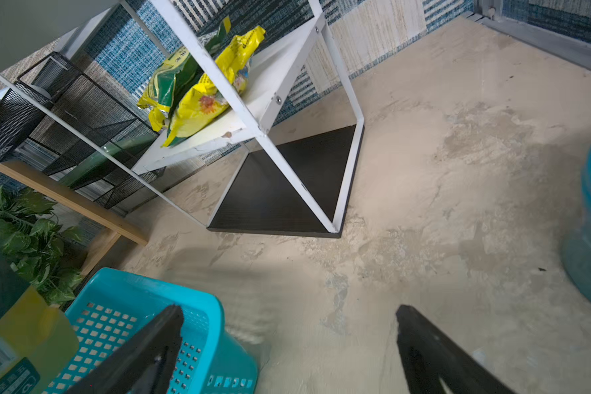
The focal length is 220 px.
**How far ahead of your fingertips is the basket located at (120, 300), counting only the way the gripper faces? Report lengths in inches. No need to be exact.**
7

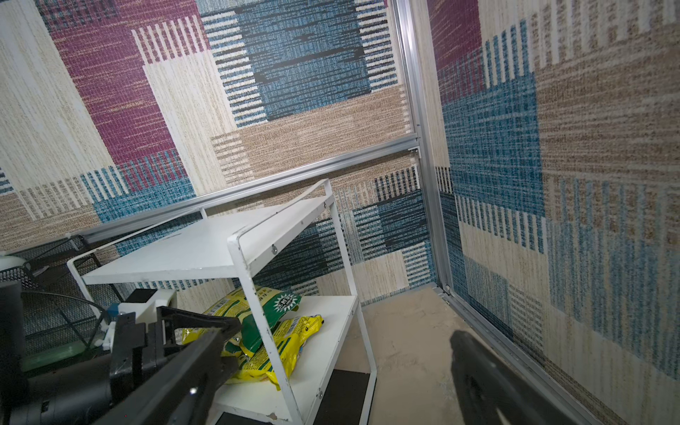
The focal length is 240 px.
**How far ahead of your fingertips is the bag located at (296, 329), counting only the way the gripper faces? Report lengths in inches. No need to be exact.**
6

